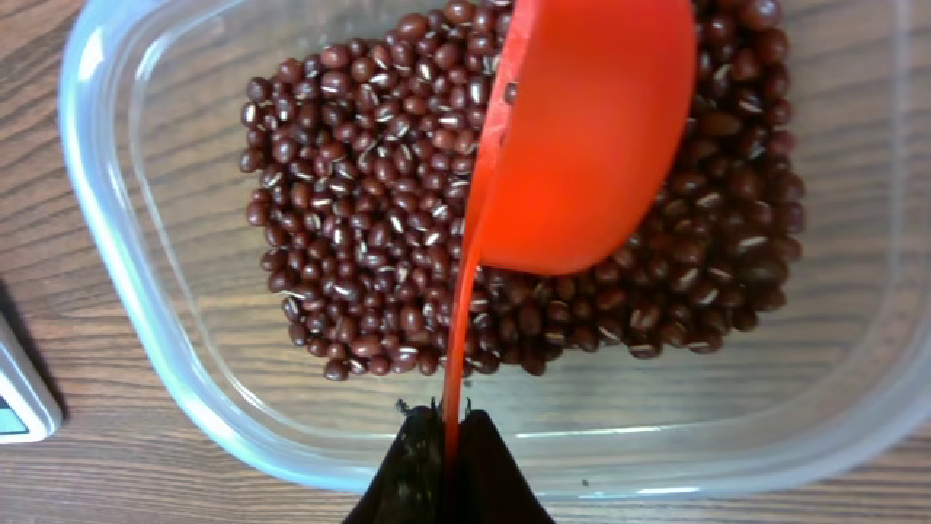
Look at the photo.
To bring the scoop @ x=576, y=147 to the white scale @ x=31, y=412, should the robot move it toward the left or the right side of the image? left
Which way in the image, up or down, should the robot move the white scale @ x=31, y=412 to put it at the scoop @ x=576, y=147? up
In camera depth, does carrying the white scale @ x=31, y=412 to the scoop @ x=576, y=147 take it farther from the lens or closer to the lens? closer
